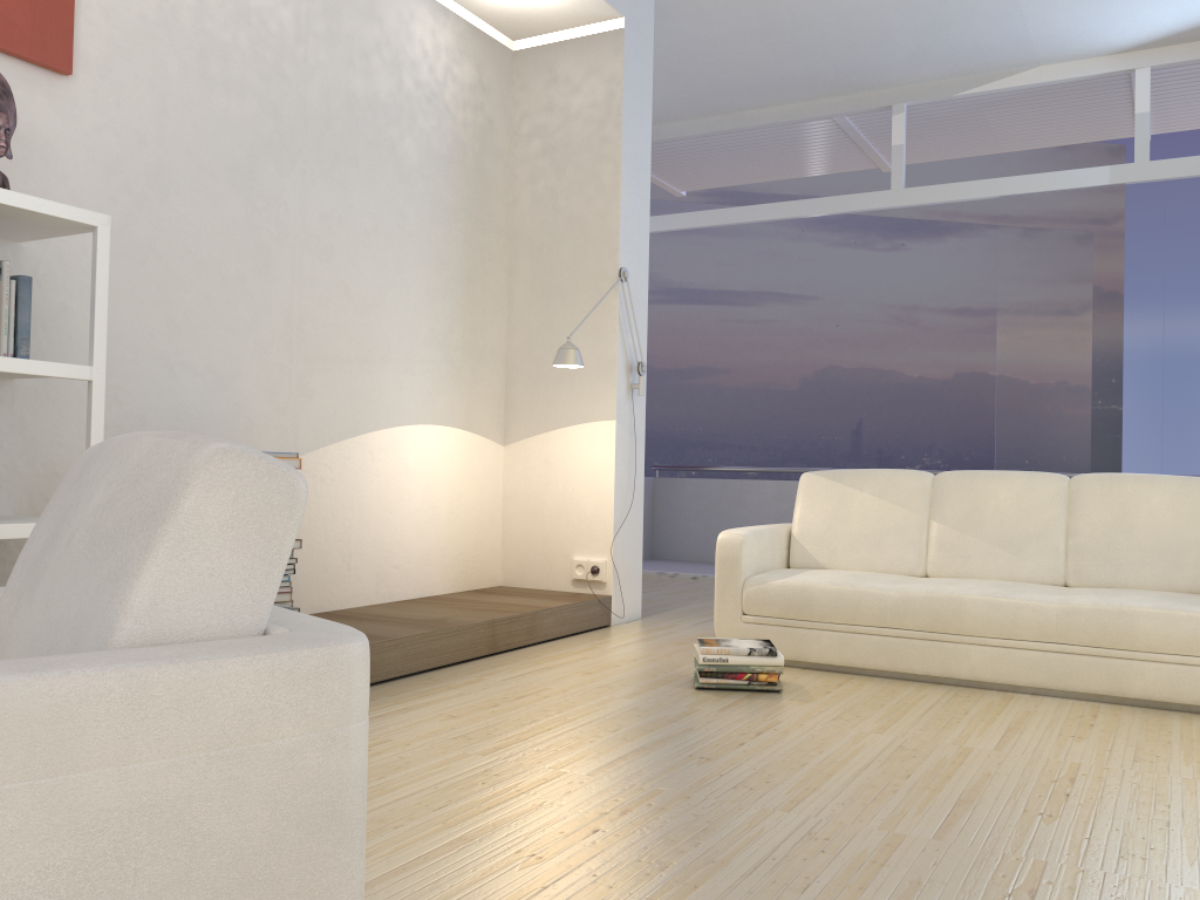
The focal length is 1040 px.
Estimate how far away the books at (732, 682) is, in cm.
401.9
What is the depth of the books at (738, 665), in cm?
402.1
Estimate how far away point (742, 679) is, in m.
4.011
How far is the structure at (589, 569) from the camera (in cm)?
552.3
